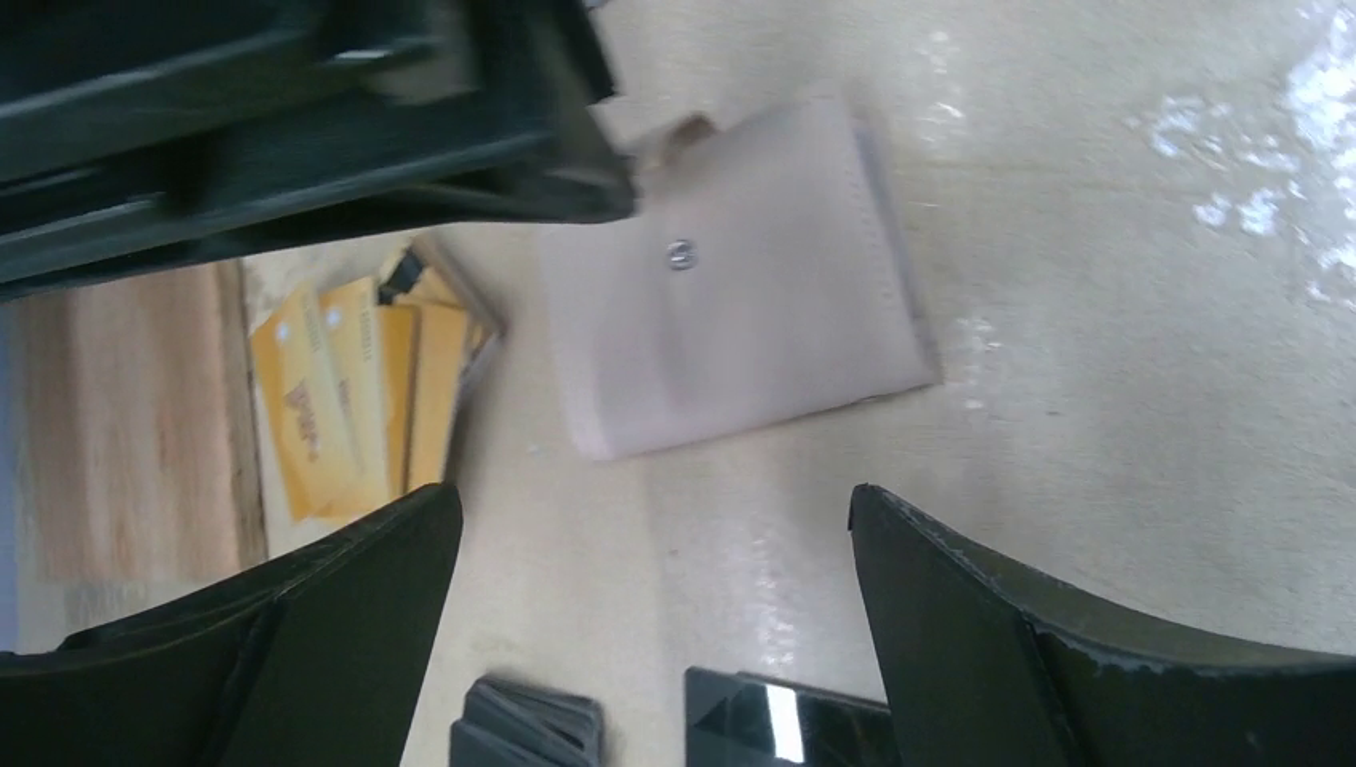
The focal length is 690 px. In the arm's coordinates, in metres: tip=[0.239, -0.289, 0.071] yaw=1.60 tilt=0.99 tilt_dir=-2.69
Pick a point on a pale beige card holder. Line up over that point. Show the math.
Pale beige card holder: at (736, 323)
Where the gripper would land: (762, 478)
Error right in the image ≈ 0.001 m
Error up in the image ≈ 0.042 m
Image right, in the arm's axes = (cos(yaw), sin(yaw)) = (cos(1.60), sin(1.60)) = (-0.029, 1.000)
Image up, in the arm's axes = (-sin(yaw), cos(yaw)) = (-1.000, -0.029)
Move = error right × image right + error up × image up = 0.001 × (-0.029, 1.000) + 0.042 × (-1.000, -0.029) = (-0.042, 0.000) m
Goal = tip + move = (0.239, -0.289) + (-0.042, 0.000) = (0.197, -0.289) m
Length of the move = √((-0.042)² + 0.000²) = 0.042 m
Already lined up (within 0.02 m)? 0.042 ≥ 0.02, so no
